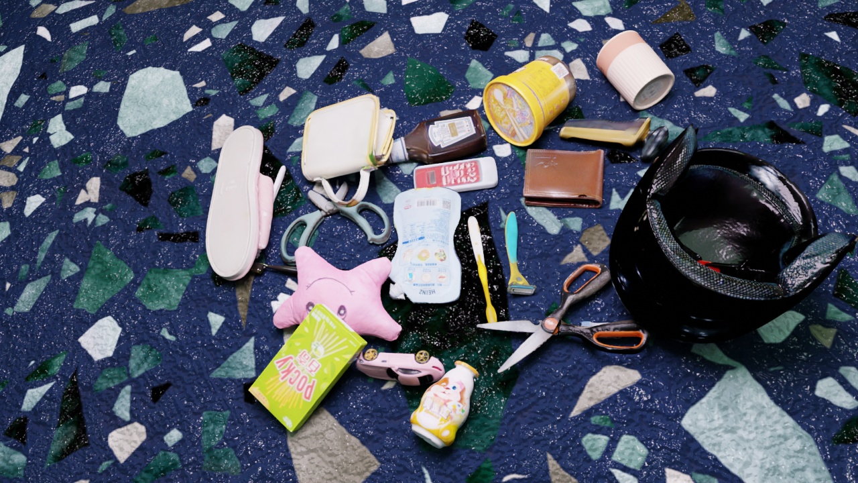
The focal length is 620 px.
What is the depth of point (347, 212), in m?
0.97
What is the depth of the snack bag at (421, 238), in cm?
93.4
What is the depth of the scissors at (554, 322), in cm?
83.4
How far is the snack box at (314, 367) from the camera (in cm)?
83.1
